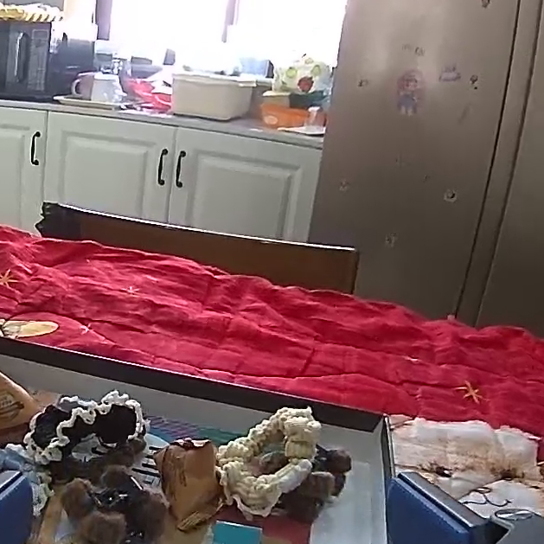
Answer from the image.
Ignore everything else; how wide is the cream scrunchie at 295,428? Use m. No need to be exact. Reply in plain English. Answer: 0.06 m
Camera-to-cream scrunchie at 295,428 range? Use m. No need to be exact. Reply in plain English. Answer: The cream scrunchie at 295,428 sits about 0.37 m away.
